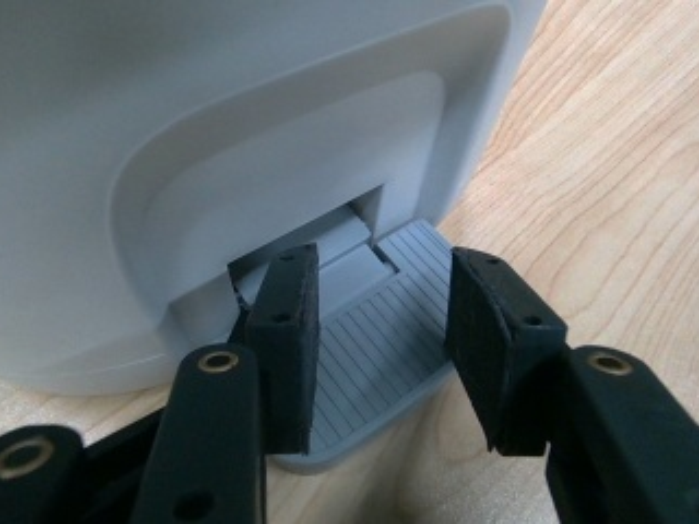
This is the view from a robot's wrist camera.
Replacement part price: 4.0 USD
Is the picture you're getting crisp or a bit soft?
A bit soft
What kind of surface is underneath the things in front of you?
A light wood-grain surface
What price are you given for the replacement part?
4.0 USD
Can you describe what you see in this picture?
My two black gripper fingers are open around a ribbed grey pedal at the base of a smooth, light grey plastic object on a wood-grain surface.
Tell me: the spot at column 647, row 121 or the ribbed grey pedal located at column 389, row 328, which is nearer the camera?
The ribbed grey pedal located at column 389, row 328
